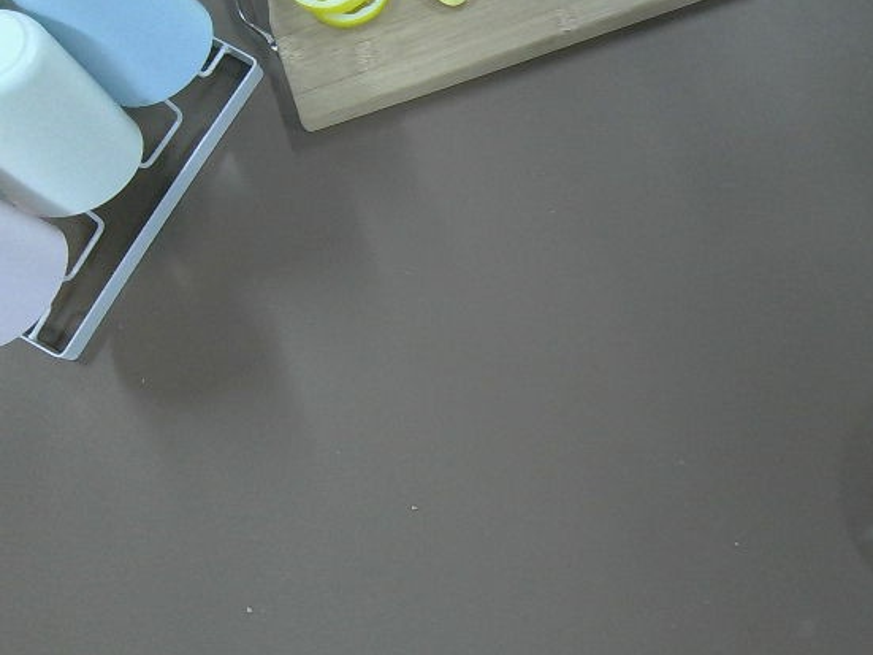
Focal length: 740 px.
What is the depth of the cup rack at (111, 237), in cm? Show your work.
Physical span ~ 23.0 cm
Edges: (30, 342), (225, 43)
Apparent span = sqrt((225 - 30)**2 + (342 - 43)**2) = 357 px
Distance from the camera = focal length * physical span / apparent span = 740 * 23.0 / 357 = 47.7 cm
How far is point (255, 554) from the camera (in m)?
0.434
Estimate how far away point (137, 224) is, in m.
0.479
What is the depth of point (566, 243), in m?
0.467
